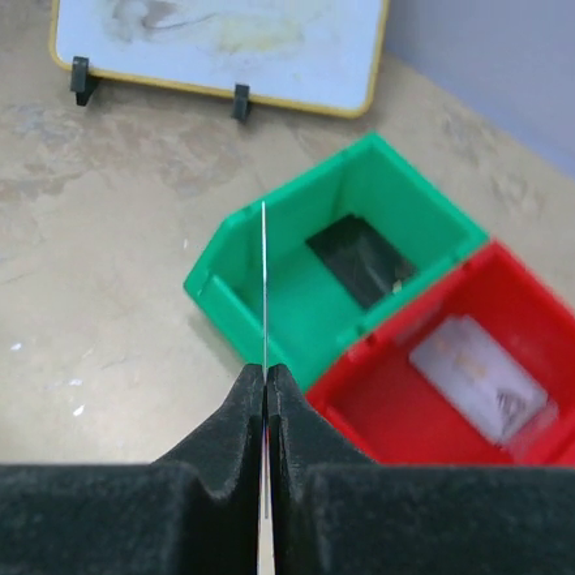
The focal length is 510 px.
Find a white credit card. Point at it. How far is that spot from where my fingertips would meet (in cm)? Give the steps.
Where the fingertips would meet: at (265, 374), depth: about 15.0 cm
White credit card: at (483, 381), depth: about 38.0 cm
Forward = object depth - fingertip depth = 38.0 - 15.0 = 23.0 cm
Right of the fingertips: about 16.0 cm
Down from the fingertips: about 3.0 cm
Total distance = sqrt(forward^2 + right^2 + down^2) = sqrt(23.0^2 + 16.0^2 + 3.0^2) = 28.2 cm
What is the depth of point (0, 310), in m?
0.39
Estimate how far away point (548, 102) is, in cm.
47.0
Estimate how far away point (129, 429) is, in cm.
35.6
